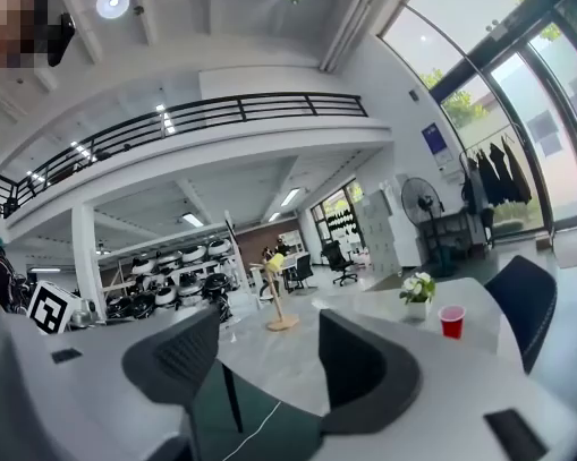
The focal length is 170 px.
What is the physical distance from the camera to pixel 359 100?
3.19 meters

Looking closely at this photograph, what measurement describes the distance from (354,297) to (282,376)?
57.7 cm

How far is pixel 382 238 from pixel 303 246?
2.81m

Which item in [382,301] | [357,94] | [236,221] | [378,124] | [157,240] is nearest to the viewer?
[382,301]

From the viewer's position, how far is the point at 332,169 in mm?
4362

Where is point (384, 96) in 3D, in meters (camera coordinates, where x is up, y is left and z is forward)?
(2.614, -1.989, 2.657)

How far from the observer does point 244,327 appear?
2.809 feet

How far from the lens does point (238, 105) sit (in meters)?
2.34

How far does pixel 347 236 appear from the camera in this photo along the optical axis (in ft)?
17.91

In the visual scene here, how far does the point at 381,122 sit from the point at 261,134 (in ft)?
7.88

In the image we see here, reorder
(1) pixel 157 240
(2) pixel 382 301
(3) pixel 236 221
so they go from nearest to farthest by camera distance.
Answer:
1. (2) pixel 382 301
2. (1) pixel 157 240
3. (3) pixel 236 221

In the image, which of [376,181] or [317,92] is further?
[376,181]

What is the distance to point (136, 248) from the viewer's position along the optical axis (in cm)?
161.7

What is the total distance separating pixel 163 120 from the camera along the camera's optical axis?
76.88 inches

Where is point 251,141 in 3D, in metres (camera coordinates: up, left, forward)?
(1.210, 0.485, 2.084)

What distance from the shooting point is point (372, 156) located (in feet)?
11.59

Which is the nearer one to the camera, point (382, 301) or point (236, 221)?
point (382, 301)

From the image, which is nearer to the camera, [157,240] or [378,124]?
[157,240]

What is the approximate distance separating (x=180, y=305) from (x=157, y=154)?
1.89 m

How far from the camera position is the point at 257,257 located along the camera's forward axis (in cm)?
551.0

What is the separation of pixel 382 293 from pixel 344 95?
3.97 metres

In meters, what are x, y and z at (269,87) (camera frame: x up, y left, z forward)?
(2.857, 0.318, 2.773)

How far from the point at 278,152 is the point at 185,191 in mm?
1679
